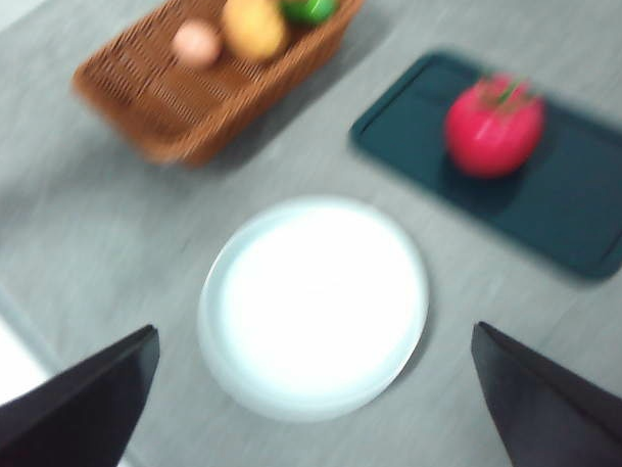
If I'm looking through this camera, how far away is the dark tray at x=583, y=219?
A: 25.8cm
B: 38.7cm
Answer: B: 38.7cm
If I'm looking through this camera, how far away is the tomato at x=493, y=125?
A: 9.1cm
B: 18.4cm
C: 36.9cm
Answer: C: 36.9cm
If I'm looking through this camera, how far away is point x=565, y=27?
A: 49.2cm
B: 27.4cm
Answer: A: 49.2cm
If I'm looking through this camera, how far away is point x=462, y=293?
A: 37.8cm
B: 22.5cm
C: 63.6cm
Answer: A: 37.8cm
